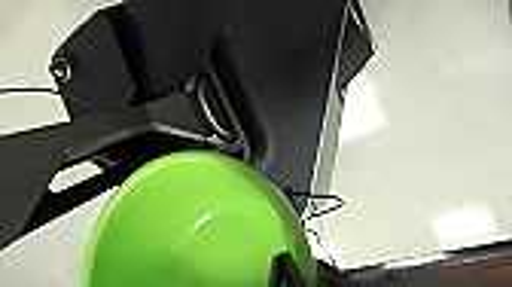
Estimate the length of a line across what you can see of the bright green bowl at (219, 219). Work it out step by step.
True size ~ 12.6 cm
Opposite edges: (99, 219), (297, 219)
Size in the image = 297 - 99 = 198 px
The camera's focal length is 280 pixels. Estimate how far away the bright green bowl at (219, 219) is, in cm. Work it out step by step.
Depth = focal length * true size / size in the image = 280 * 12.6 / 198 = 17.8 cm
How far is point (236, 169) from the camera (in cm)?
17.6
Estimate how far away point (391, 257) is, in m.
0.77
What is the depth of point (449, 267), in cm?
72.7
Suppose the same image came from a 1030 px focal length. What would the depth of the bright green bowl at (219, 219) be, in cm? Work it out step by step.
Depth = focal length * true size / size in the image = 1030 * 12.6 / 198 = 65.5 cm
